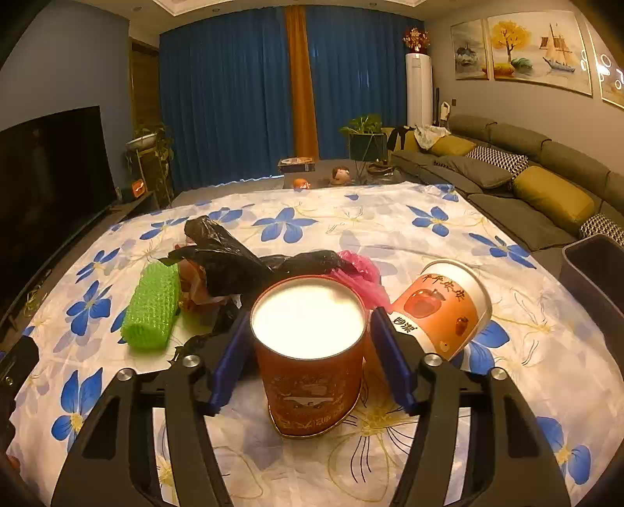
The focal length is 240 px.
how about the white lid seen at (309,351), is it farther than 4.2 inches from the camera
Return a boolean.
False
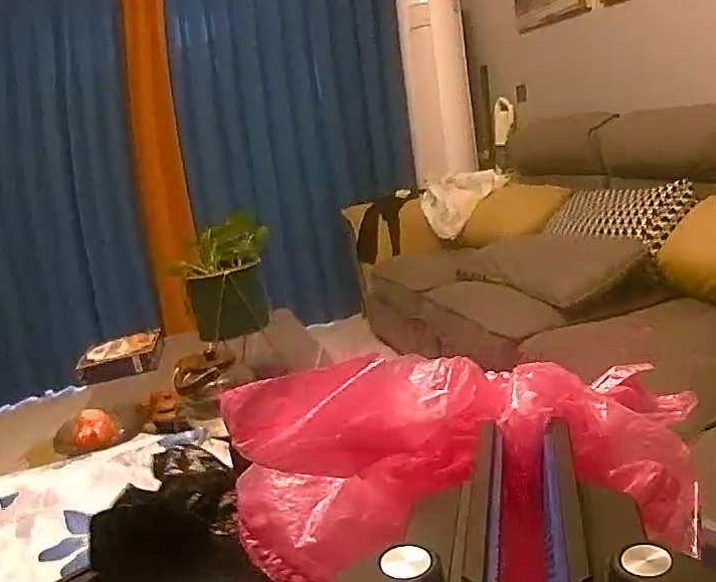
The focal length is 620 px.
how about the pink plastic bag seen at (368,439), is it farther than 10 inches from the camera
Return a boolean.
False
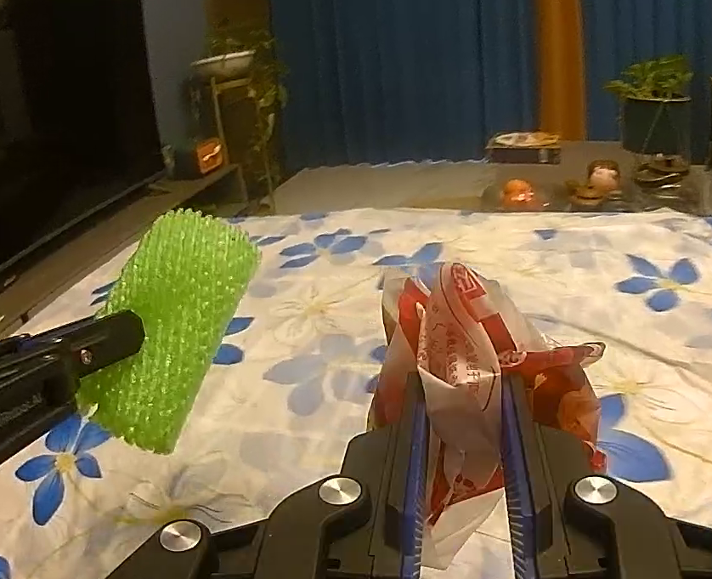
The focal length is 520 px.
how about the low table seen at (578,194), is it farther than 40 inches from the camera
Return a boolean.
True
